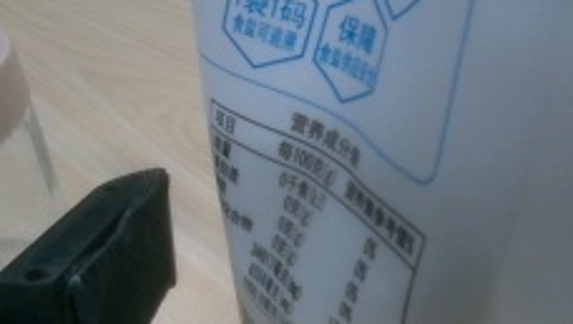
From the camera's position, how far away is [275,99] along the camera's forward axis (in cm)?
7.0

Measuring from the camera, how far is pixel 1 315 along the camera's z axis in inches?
2.65

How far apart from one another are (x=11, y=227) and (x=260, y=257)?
10.0 centimetres

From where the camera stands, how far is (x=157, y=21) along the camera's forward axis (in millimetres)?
407

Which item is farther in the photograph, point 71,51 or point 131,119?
point 71,51

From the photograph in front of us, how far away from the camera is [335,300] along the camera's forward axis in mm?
66

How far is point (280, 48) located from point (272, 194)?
0.02 metres

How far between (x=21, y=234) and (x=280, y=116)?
11.3cm

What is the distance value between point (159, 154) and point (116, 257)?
0.20m

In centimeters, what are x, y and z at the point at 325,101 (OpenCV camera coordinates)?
(0.5, -0.7, 6.4)

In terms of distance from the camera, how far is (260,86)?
7.1 cm

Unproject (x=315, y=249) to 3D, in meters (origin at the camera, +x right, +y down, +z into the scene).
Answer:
(0.004, 0.011, 0.068)

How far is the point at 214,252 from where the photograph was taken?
0.21 metres

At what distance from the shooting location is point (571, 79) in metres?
0.05

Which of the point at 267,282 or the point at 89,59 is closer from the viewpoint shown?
the point at 267,282

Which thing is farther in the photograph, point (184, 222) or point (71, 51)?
point (71, 51)

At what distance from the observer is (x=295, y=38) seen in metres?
0.07

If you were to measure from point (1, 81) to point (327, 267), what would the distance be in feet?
0.35

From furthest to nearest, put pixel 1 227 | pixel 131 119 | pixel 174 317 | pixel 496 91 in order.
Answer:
pixel 131 119 > pixel 174 317 > pixel 1 227 > pixel 496 91

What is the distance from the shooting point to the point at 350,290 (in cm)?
6.5

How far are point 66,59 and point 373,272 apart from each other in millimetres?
348

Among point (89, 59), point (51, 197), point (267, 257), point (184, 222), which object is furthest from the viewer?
point (89, 59)

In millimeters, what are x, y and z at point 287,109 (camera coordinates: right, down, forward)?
(0, -7, 69)
